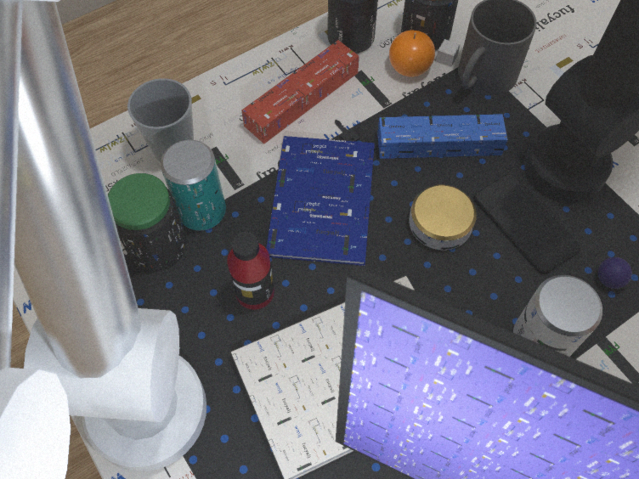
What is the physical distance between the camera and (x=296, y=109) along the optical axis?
1.015 m

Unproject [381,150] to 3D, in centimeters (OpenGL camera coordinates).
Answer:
(8.6, 12.4, -98.6)

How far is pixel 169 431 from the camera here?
2.588ft

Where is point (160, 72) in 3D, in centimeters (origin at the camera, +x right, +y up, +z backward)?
(-51.3, 53.8, -227.2)

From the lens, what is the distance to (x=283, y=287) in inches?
35.82

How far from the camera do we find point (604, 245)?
3.074ft

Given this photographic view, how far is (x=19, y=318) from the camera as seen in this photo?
6.142 ft

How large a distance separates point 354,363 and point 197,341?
0.450m

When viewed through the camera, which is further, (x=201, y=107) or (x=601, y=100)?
(x=201, y=107)

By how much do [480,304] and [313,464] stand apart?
0.292 metres

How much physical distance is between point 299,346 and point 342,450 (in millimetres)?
131

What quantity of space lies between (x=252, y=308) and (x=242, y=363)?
0.264ft

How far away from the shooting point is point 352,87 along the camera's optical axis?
3.498ft

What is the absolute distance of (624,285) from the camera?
889 mm

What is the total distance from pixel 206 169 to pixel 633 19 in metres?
0.494

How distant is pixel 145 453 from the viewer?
0.777 m

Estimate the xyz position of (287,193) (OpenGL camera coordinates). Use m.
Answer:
(-0.044, 0.063, -0.966)

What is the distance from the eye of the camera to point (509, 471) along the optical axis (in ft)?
1.658

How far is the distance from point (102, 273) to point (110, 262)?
10 millimetres
